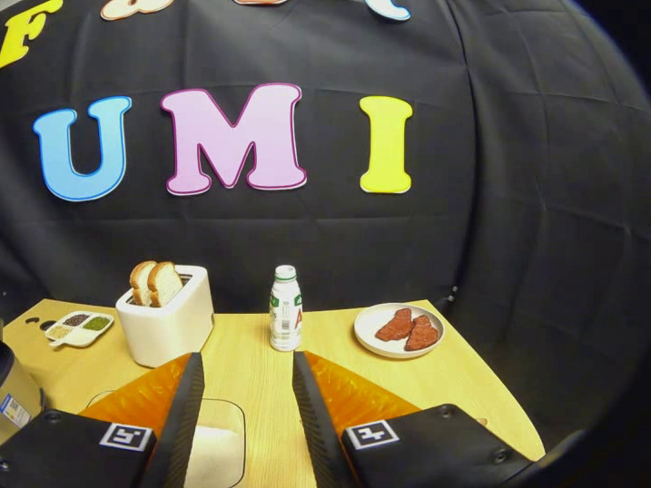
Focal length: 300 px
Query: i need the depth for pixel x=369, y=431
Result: Roughly 7 cm
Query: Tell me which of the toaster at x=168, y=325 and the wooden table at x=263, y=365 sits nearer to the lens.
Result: The toaster
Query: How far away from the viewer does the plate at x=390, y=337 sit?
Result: Roughly 60 cm
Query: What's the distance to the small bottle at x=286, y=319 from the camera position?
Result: Roughly 55 cm
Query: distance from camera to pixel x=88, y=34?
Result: Roughly 41 cm
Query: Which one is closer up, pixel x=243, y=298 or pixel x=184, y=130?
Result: Pixel x=184, y=130
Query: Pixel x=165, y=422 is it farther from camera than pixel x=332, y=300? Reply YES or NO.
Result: NO
